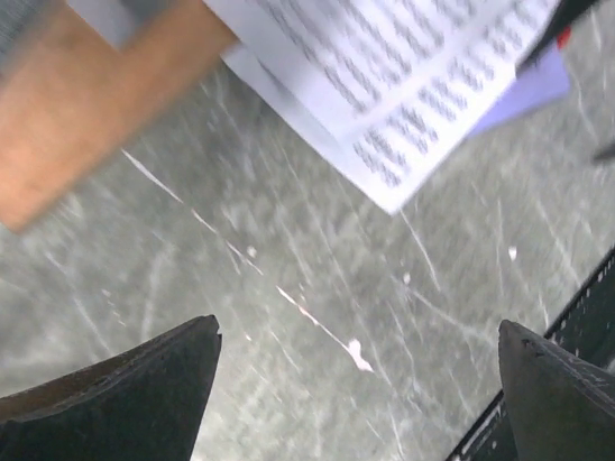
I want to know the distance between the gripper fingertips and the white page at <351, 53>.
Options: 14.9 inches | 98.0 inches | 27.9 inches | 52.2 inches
14.9 inches
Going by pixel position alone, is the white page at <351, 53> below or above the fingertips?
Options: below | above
above
